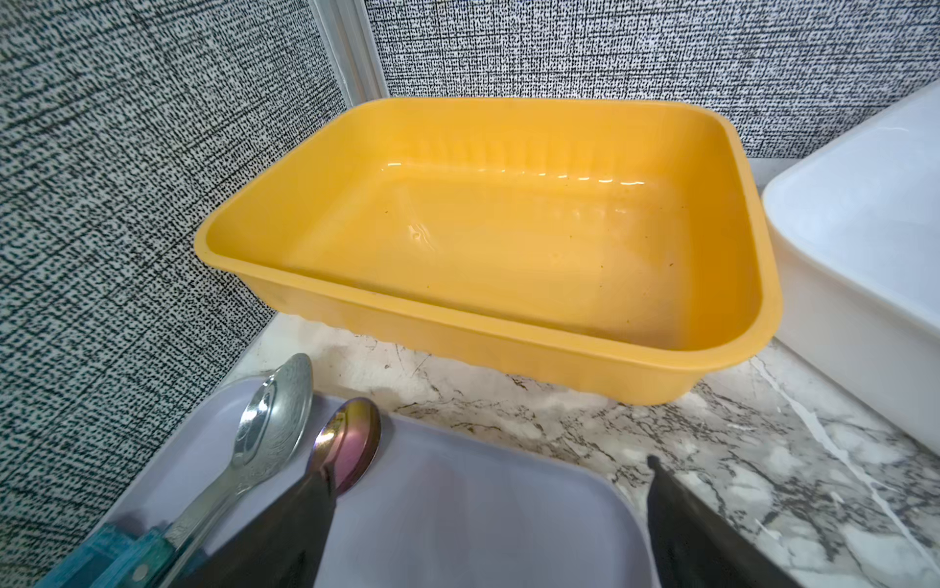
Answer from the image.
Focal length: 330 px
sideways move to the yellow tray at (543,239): Right: 5.4 centimetres.
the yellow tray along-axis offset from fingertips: 20.4 centimetres.
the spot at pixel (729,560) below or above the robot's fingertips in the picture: Below.
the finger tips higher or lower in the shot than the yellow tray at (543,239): Lower.
